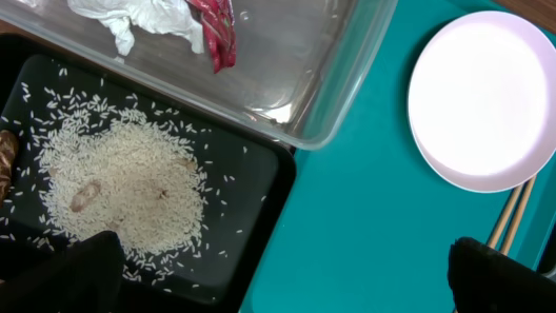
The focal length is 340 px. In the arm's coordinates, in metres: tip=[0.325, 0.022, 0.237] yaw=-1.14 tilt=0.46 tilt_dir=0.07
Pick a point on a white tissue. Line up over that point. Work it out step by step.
White tissue: pixel (114, 1)
Spot straight below the gripper: (244, 156)
Gap right in the picture ≈ -0.107 m
Gap up in the picture ≈ 0.128 m
Picture right, in the arm's axes = (cos(yaw), sin(yaw)) = (cos(-1.14), sin(-1.14)) = (0.418, -0.909)
Picture up, in the arm's axes = (-sin(yaw), cos(yaw)) = (0.909, 0.418)
Move = gap right × picture right + gap up × picture up = -0.107 × (0.418, -0.909) + 0.128 × (0.909, 0.418) = (0.072, 0.151) m
Goal = tip + move = (0.325, 0.022) + (0.072, 0.151) = (0.397, 0.173) m
Length of the move = √(0.072² + 0.151²) = 0.167 m
Lined up before moving (within 0.02 m)? 0.167 ≥ 0.02, so no
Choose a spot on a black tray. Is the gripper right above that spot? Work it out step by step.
Black tray: pixel (14, 60)
Spot straight below the gripper: (244, 156)
Gap right in the picture ≈ -0.199 m
Gap up in the picture ≈ 0.085 m
Picture right, in the arm's axes = (cos(yaw), sin(yaw)) = (cos(-1.14), sin(-1.14)) = (0.418, -0.909)
Picture up, in the arm's axes = (-sin(yaw), cos(yaw)) = (0.909, 0.418)
Move = gap right × picture right + gap up × picture up = -0.199 × (0.418, -0.909) + 0.085 × (0.909, 0.418) = (-0.006, 0.216) m
Goal = tip + move = (0.325, 0.022) + (-0.006, 0.216) = (0.319, 0.238) m
Length of the move = √((-0.006)² + 0.216²) = 0.216 m
Lined up (within 0.02 m)? 0.216 ≥ 0.02, so no
